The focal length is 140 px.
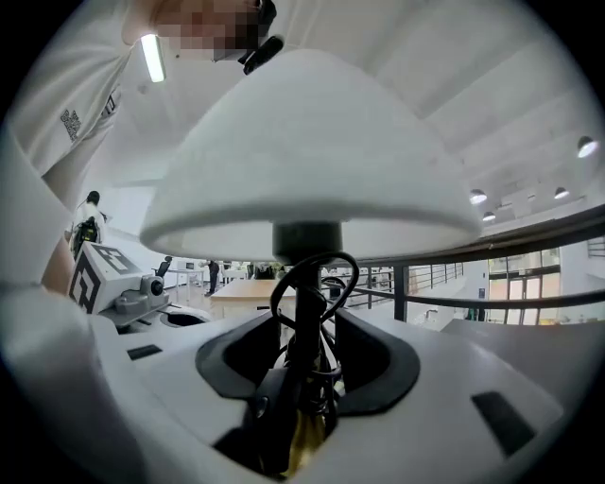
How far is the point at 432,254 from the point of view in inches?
19.56

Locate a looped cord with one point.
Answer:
(308,283)
